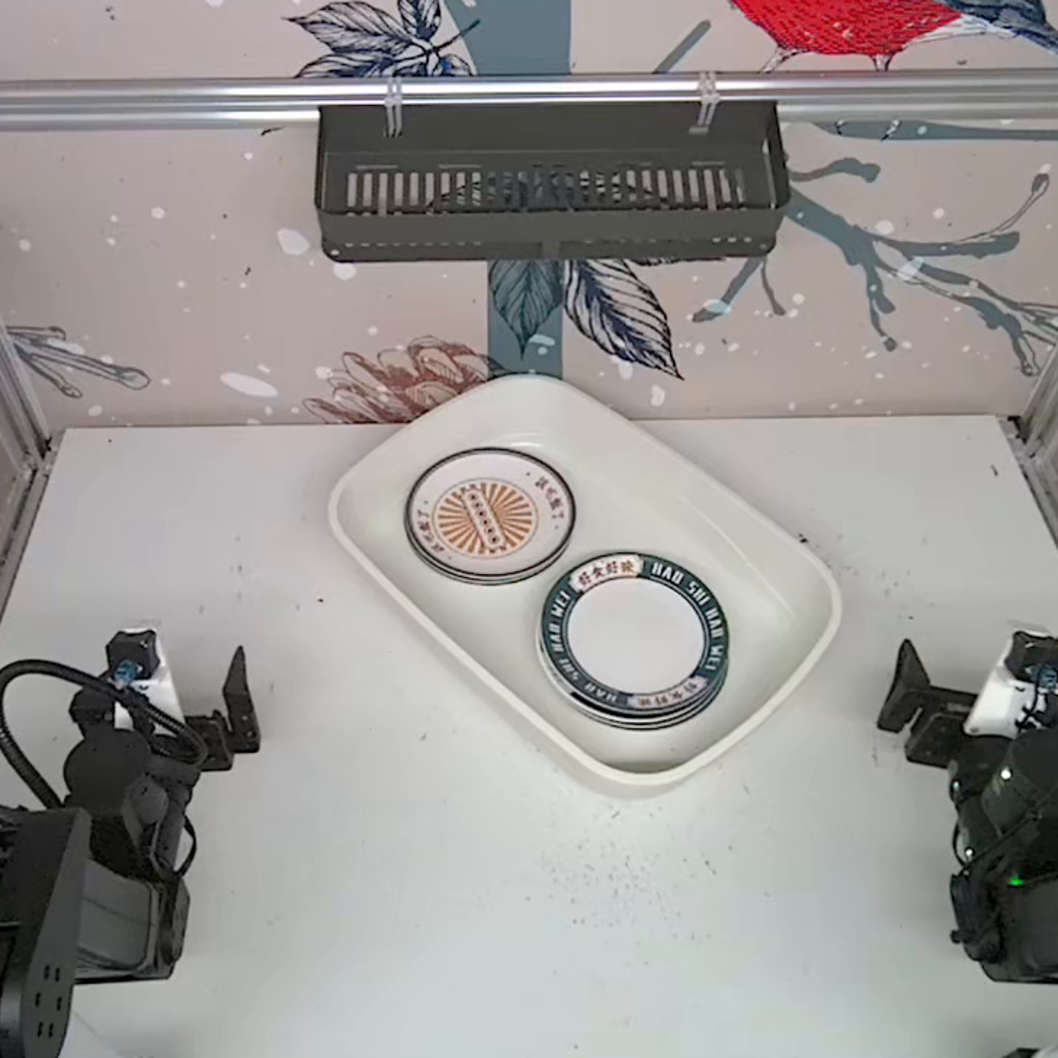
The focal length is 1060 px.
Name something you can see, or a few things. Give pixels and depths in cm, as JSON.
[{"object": "horizontal aluminium crossbar", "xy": [313, 106], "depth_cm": 92.0}, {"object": "black hanging wire basket", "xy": [397, 182], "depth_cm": 95.7}]
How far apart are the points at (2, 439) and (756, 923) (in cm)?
96.7
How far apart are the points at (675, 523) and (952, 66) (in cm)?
49.3
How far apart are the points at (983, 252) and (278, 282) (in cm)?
73.7
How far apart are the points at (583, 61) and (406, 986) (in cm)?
81.1
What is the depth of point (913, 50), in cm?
94.1
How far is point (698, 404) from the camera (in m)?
1.250
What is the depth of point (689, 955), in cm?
85.9
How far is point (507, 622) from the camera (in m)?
1.060
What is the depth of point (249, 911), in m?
0.884
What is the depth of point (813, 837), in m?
0.918
